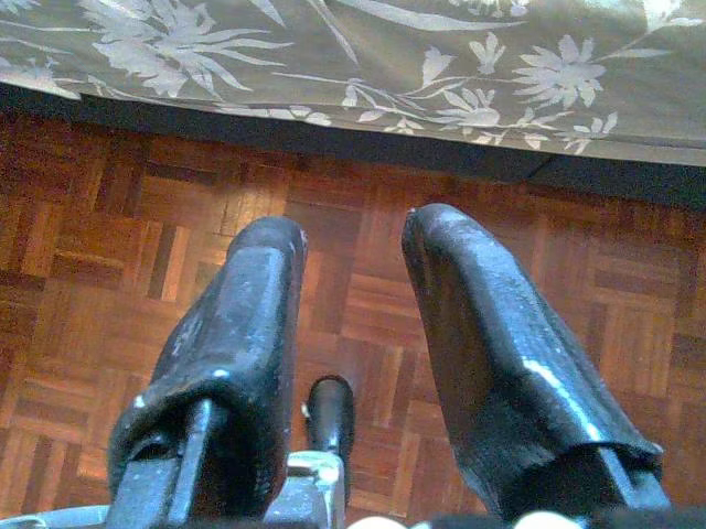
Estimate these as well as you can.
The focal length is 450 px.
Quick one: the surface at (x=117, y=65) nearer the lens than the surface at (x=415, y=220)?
no
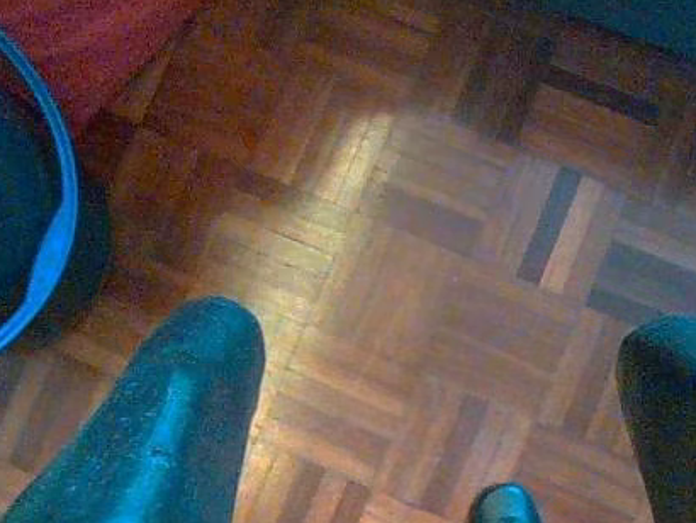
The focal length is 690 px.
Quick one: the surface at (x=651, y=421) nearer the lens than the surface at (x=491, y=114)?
yes
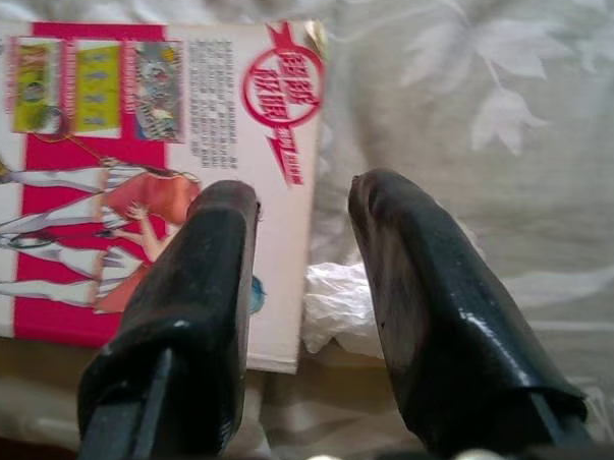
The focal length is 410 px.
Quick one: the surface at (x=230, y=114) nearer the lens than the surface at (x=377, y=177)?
no
